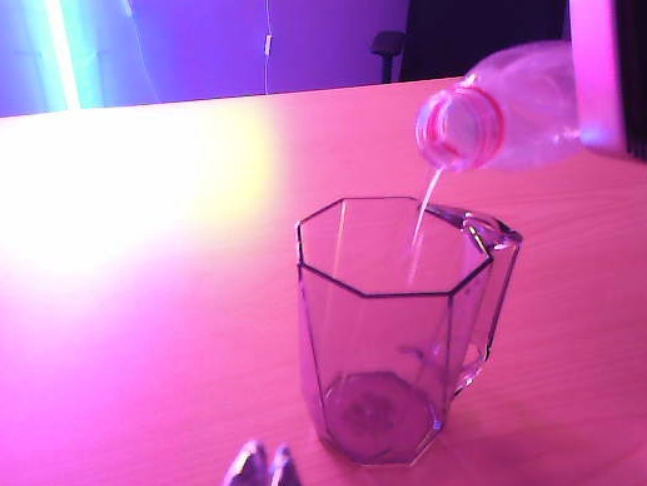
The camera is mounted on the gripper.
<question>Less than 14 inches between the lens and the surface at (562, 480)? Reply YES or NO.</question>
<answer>YES</answer>
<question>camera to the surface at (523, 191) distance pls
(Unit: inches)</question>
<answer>20.0 inches</answer>
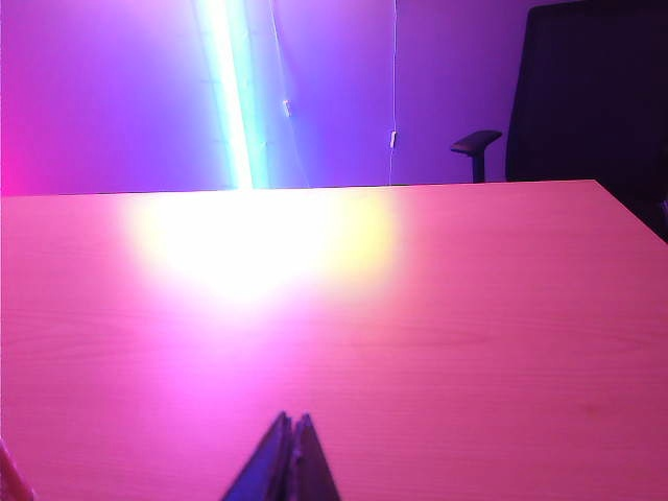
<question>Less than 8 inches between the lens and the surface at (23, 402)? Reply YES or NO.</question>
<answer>NO</answer>
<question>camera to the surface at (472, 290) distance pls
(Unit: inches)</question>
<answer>17.6 inches</answer>
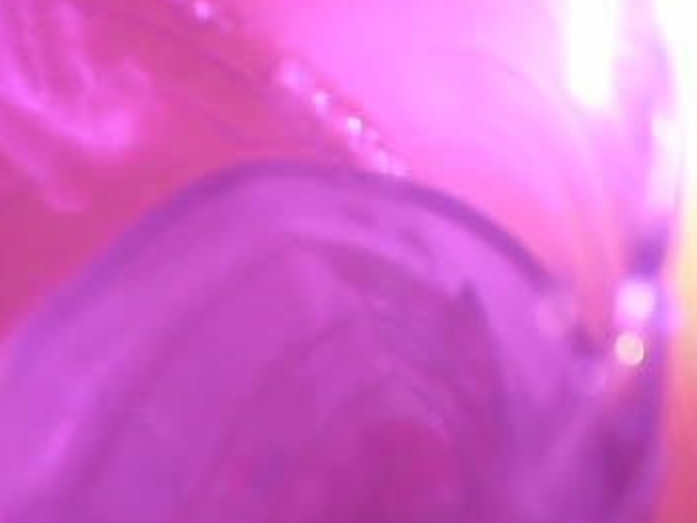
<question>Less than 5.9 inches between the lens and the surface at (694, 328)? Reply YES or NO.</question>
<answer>NO</answer>
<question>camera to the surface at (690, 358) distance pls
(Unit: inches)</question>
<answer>14.2 inches</answer>
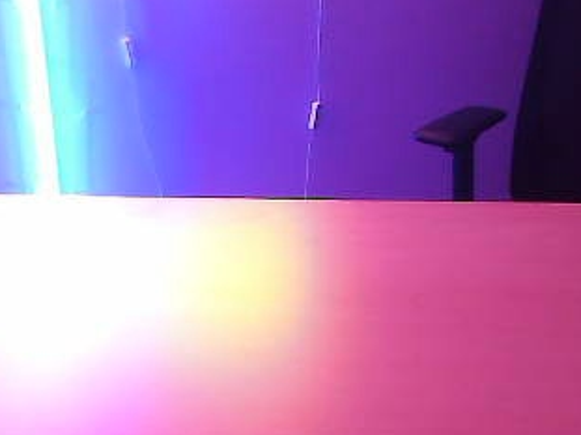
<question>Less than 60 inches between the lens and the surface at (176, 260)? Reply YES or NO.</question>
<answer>YES</answer>
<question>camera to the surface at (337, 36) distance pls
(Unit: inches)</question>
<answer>71.7 inches</answer>
